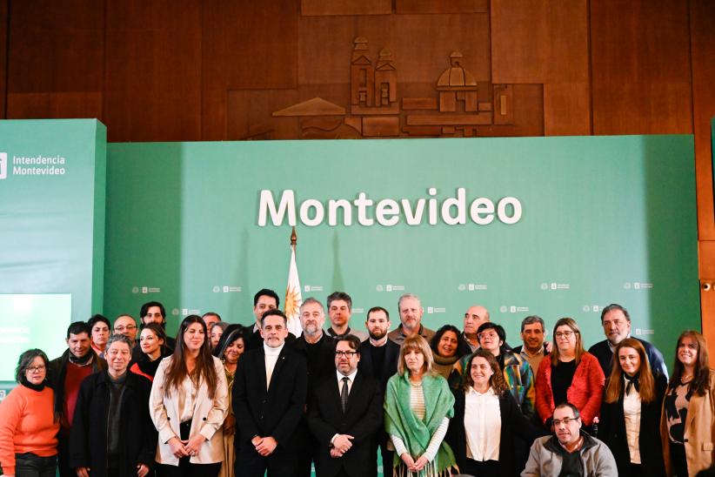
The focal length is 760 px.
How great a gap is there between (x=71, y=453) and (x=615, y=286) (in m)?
4.86

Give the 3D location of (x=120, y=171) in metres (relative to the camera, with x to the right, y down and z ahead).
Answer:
(-2.30, -0.65, 7.41)

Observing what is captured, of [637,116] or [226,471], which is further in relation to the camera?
[637,116]

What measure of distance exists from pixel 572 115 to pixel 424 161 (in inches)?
71.8

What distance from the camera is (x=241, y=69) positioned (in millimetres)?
8195

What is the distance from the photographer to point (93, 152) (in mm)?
6957

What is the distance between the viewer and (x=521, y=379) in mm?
4855

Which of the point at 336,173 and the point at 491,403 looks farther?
the point at 336,173

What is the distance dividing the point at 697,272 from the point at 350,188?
3306 mm

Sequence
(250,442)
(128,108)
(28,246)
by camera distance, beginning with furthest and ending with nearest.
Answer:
(128,108)
(28,246)
(250,442)

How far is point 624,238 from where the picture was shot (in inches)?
280

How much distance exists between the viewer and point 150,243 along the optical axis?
7309 millimetres

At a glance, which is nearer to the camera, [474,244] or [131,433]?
[131,433]

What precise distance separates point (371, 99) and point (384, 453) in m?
4.35

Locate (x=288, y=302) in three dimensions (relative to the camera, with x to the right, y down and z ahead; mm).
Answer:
(-629, 582, 6957)

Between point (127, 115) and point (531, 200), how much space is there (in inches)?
171

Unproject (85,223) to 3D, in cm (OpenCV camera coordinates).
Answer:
(-246, -14, 691)

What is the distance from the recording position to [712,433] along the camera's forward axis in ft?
14.6

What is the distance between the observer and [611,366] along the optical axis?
16.0 feet

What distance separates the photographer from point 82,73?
8305 millimetres

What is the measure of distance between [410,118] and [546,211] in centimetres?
178

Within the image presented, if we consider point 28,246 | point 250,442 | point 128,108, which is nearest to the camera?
point 250,442

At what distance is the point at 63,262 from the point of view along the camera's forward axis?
22.6 feet
